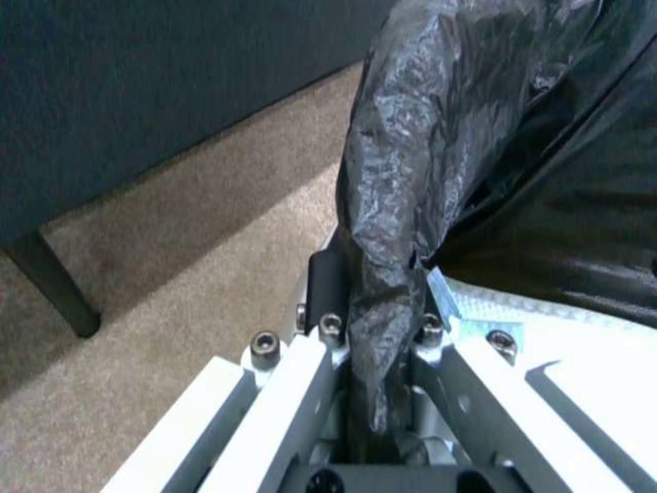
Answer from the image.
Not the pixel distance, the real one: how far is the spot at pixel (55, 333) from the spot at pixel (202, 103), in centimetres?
28.4 cm
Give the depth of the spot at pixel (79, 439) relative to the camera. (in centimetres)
34.3 cm
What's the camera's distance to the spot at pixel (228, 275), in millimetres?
453 mm
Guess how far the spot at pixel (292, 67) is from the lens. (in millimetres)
317 mm
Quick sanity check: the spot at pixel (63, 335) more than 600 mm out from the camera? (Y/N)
N
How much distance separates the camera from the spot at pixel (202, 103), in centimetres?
26.5 cm
